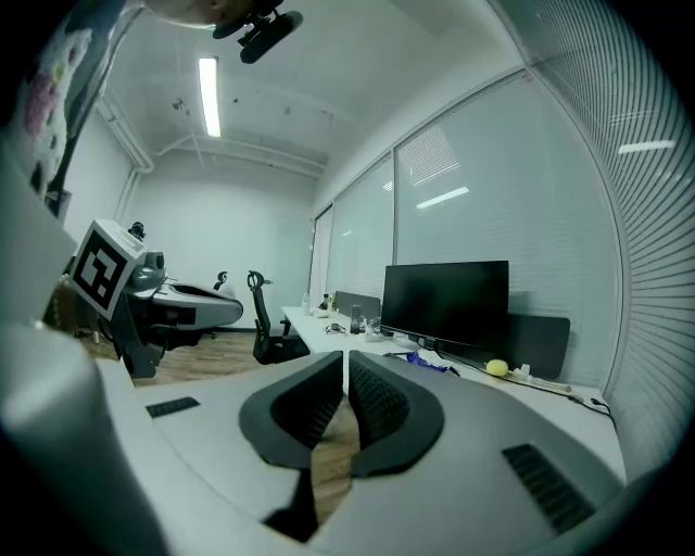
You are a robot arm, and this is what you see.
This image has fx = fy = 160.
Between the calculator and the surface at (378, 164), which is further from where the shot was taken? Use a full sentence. This image doesn't seem to have a calculator in it.
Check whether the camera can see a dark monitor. Yep
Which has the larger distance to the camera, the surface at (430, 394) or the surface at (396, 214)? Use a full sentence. Out of the surface at (430, 394) and the surface at (396, 214), the one further from the camera is the surface at (396, 214).
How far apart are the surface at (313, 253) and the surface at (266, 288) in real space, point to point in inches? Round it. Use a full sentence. The distance of the surface at (313, 253) from the surface at (266, 288) is about 43 inches.
